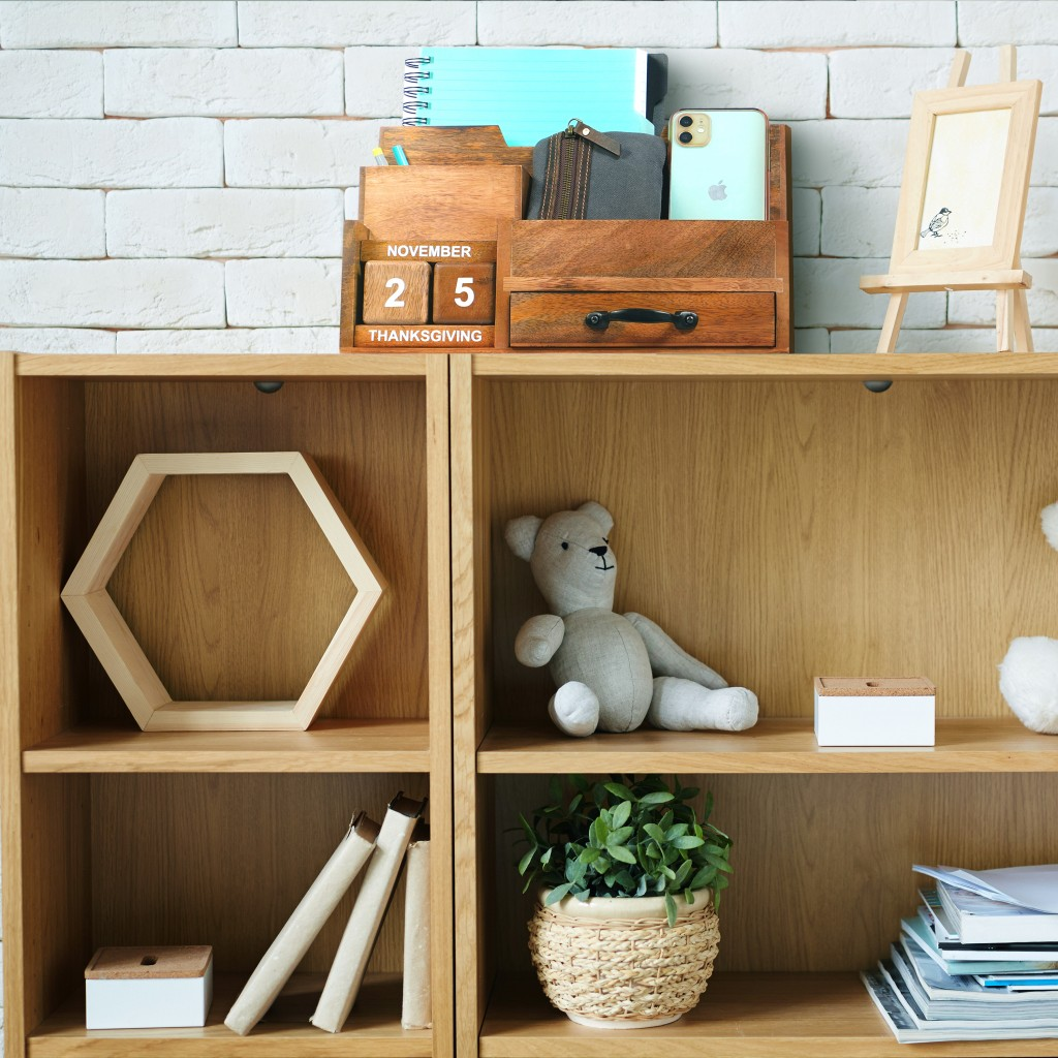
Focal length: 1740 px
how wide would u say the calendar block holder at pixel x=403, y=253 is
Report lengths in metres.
0.12 m

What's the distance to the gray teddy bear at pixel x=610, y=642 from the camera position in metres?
1.34 m

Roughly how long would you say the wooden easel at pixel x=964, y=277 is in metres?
0.23 m

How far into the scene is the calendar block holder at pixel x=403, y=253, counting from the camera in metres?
1.30 m

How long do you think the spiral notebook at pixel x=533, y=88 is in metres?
0.21 m

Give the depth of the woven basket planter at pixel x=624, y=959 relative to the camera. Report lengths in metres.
1.25 m

